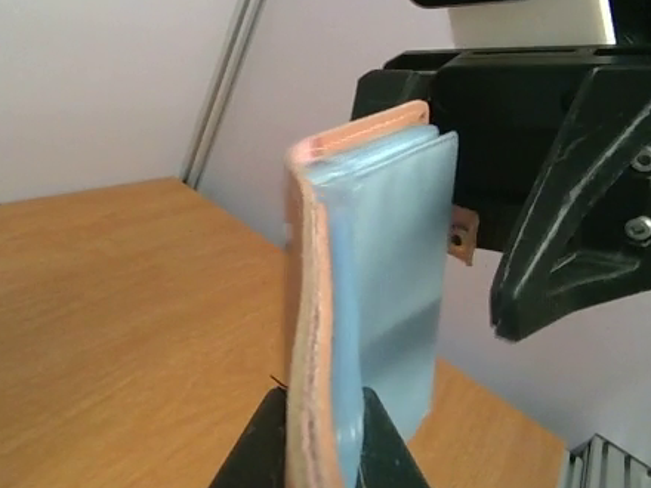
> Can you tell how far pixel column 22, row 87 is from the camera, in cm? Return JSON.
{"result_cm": 64.1}
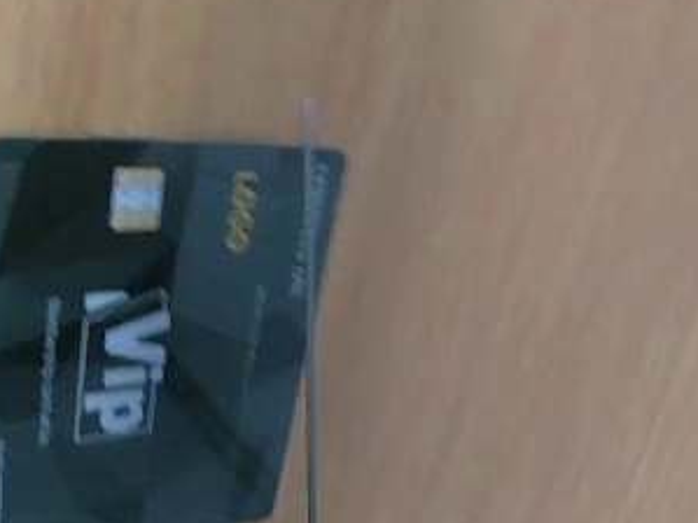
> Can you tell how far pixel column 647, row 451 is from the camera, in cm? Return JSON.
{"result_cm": 27.9}
